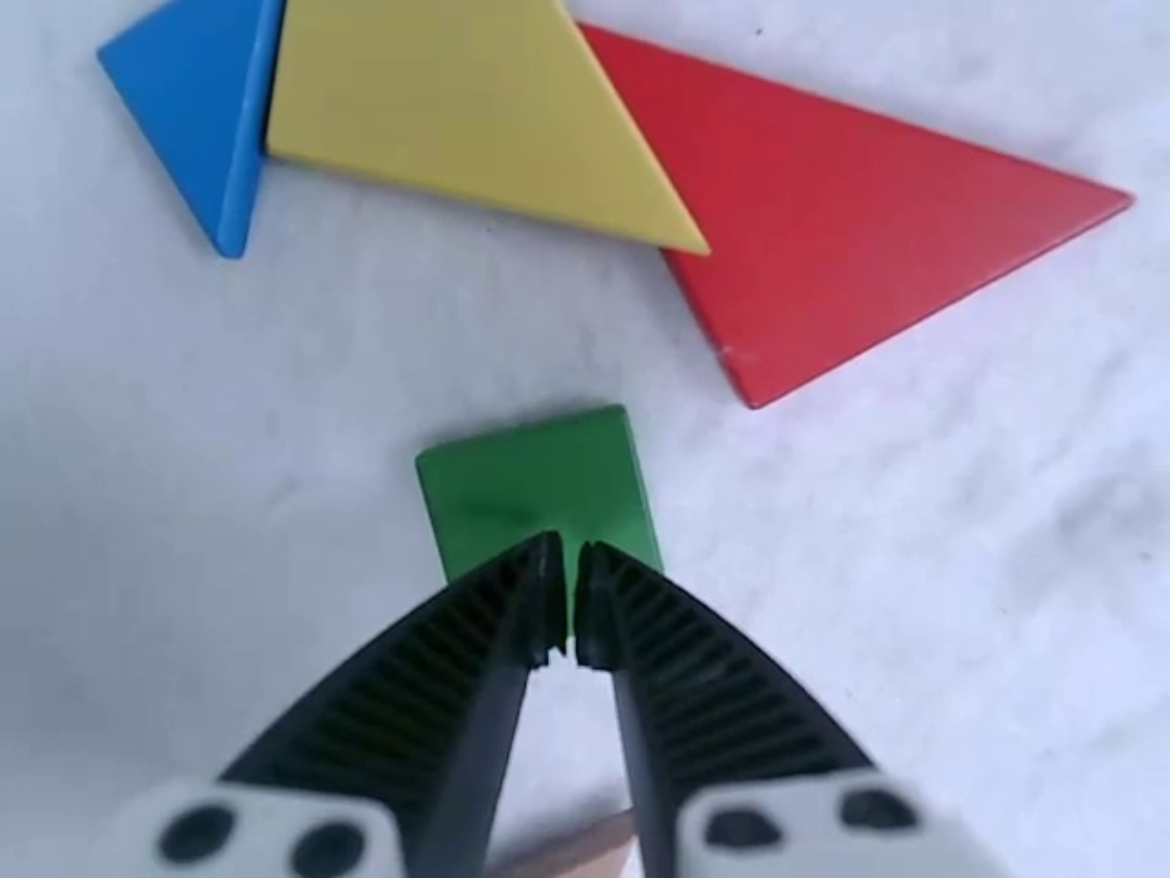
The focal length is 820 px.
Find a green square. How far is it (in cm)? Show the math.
Position in the image: (534, 491)
Edge pixels: (435, 535), (643, 486)
Span in pixels = √((643 - 435)² + (535 - 486)²) = 214 px
Physical span ≈ 3.5 cm
Depth = focal length · physical span / span in pixels = 820 · 3.5 / 214 = 13.4 cm
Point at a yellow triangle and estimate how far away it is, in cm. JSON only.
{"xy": [459, 110], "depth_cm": 12.0}
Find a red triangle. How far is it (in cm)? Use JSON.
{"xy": [841, 209], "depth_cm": 12.7}
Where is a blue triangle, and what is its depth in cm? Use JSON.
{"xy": [185, 101], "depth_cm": 12.1}
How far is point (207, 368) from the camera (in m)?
0.133
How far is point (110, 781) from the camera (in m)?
0.143
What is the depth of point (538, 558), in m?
0.119
